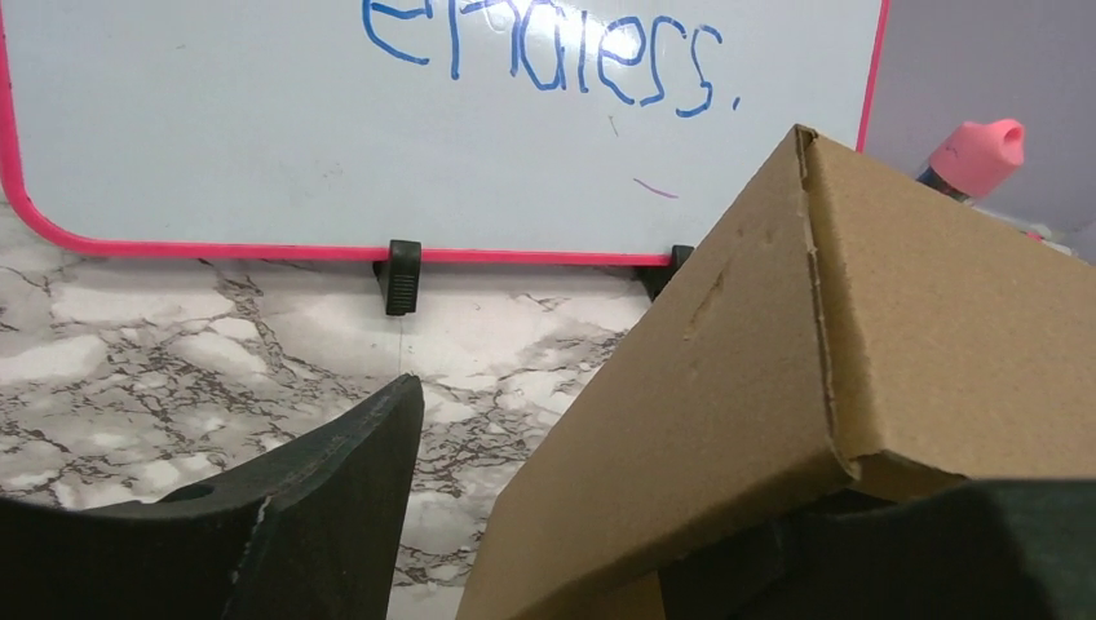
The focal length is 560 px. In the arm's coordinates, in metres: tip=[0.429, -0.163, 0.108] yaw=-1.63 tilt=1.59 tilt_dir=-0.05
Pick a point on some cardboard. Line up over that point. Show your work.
Cardboard: at (857, 351)
Going straight down, the gripper lands at: (448, 514)
Offset right in the picture: about 0.007 m
Offset up in the picture: about -0.051 m, ignoring height (the point only appears above the landing spot because of the viewpoint)
Picture right, in the arm's axes = (cos(yaw), sin(yaw)) = (cos(-1.63), sin(-1.63)) = (-0.059, -0.998)
Picture up, in the arm's axes = (-sin(yaw), cos(yaw)) = (0.998, -0.059)
Move = offset right * picture right + offset up * picture up = 0.007 * (-0.059, -0.998) + (-0.051) * (0.998, -0.059) = (-0.051, -0.004) m
Target = tip + move = (0.429, -0.163) + (-0.051, -0.004) = (0.378, -0.167) m
Distance to move = sqrt((-0.051)^2 + (-0.004)^2) = 0.051 m
Lined up already (within 0.02 m)? 0.051 >= 0.02, so no
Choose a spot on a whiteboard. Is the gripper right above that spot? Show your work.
Whiteboard: at (500, 129)
Going straight down, the gripper lands at: (448, 514)
Offset right in the picture: about -0.011 m, ignoring height (the point only appears right of the landing spot because of the viewpoint)
Offset up in the picture: about 0.148 m
Picture right, in the arm's axes = (cos(yaw), sin(yaw)) = (cos(-1.63), sin(-1.63)) = (-0.059, -0.998)
Picture up, in the arm's axes = (-sin(yaw), cos(yaw)) = (0.998, -0.059)
Move = offset right * picture right + offset up * picture up = -0.011 * (-0.059, -0.998) + 0.148 * (0.998, -0.059) = (0.148, 0.002) m
Target = tip + move = (0.429, -0.163) + (0.148, 0.002) = (0.577, -0.161) m
Distance to move = sqrt(0.148^2 + 0.002^2) = 0.148 m
Lined up (within 0.02 m)? 0.148 >= 0.02, so no
